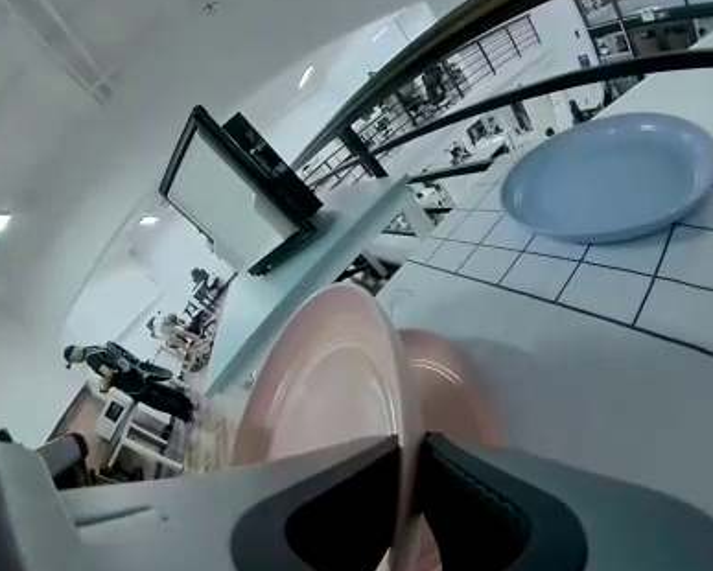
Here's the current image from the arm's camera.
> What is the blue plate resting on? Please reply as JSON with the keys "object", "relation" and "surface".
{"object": "blue plate", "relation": "on", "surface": "white surface with a dark grid of lines"}
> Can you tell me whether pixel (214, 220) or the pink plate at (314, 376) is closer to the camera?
the pink plate at (314, 376)
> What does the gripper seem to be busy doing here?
It seems to be picking up or moving a pink plate.
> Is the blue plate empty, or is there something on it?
The blue plate is empty.
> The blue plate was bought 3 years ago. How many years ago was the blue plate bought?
The blue plate was bought 3 years ago.
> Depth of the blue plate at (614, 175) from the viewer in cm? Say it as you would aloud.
twenty-two centimetres
